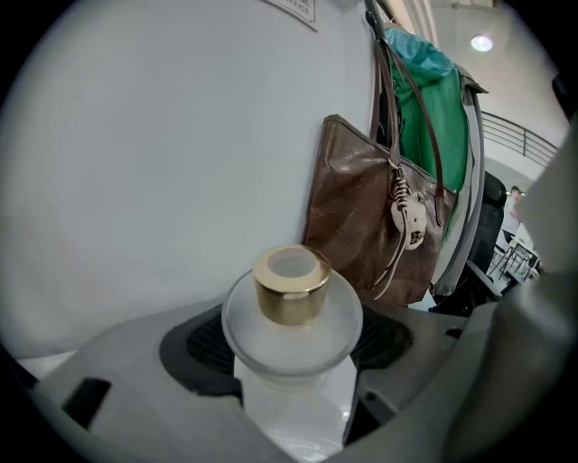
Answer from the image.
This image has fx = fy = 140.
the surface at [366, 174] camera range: 163mm
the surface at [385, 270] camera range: 175mm
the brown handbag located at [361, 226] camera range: 174mm
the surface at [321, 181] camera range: 165mm
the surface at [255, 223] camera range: 149mm
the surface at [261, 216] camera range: 150mm
